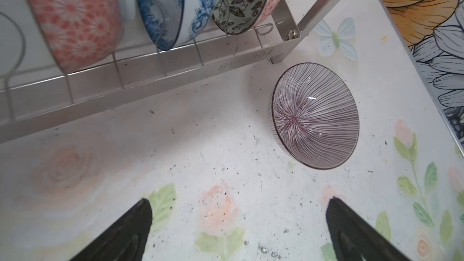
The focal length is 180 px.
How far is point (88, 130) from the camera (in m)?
0.18
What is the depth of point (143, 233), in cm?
8.6
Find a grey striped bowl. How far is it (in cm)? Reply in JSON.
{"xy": [312, 107], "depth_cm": 24.5}
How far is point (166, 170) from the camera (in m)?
0.20
